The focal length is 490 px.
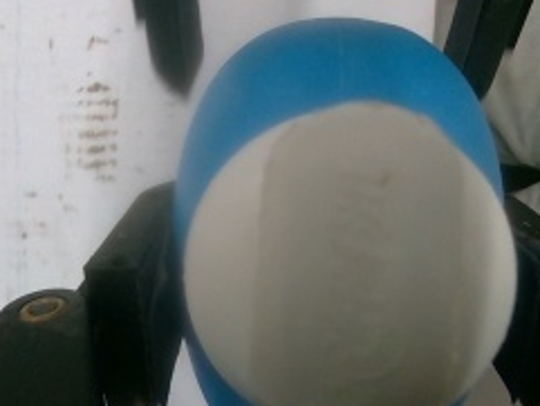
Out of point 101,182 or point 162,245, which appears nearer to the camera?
point 162,245

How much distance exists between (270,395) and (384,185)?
33mm

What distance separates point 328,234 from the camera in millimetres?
64

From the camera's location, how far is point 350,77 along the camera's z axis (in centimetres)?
7.3

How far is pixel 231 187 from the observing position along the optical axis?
0.066m

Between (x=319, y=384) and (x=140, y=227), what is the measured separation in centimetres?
4.0

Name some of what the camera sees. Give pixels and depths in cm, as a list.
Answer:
- blue shoulder (328,66): 7.6 cm
- cap (348,277): 6.4 cm

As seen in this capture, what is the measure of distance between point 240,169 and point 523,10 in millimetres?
86

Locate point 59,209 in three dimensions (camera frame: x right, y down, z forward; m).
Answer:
(-0.158, 0.005, 0.368)

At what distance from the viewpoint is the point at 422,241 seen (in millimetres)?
63

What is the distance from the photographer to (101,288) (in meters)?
0.073

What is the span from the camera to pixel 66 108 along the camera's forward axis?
36.1 centimetres

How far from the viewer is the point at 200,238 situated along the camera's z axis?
0.067 metres

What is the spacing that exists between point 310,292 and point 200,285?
0.015 m

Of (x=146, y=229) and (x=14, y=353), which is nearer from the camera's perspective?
(x=14, y=353)

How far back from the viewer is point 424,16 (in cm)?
33.9

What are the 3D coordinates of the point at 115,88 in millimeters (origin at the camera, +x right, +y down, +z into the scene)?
(-113, -84, 357)

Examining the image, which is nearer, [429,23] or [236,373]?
[236,373]
